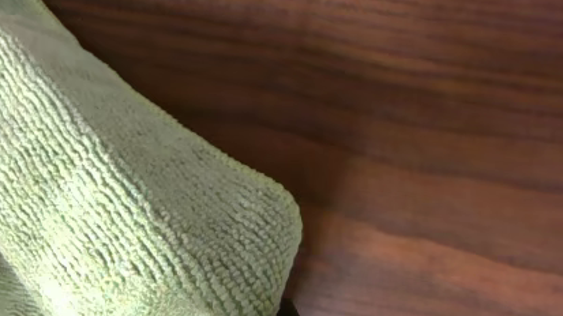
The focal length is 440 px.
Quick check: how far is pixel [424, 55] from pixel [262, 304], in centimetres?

12.3 cm

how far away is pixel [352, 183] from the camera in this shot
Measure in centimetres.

17.5 cm

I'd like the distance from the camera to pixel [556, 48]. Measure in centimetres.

16.9 cm

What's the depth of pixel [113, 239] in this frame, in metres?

0.115 m

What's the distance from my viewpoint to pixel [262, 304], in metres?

0.090 m

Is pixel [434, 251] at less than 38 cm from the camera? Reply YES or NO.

YES

